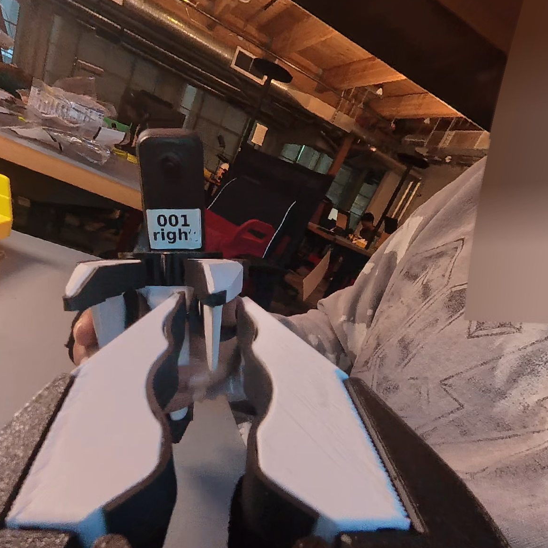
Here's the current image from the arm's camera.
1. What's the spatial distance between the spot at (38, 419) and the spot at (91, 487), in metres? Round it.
0.02 metres
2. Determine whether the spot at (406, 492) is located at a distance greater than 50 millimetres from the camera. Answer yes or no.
yes
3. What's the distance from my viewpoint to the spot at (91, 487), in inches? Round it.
2 inches
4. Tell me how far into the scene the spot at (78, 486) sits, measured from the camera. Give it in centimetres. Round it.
6 centimetres
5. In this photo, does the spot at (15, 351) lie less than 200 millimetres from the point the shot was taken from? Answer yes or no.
no
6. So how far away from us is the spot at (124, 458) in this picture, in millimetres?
65 millimetres
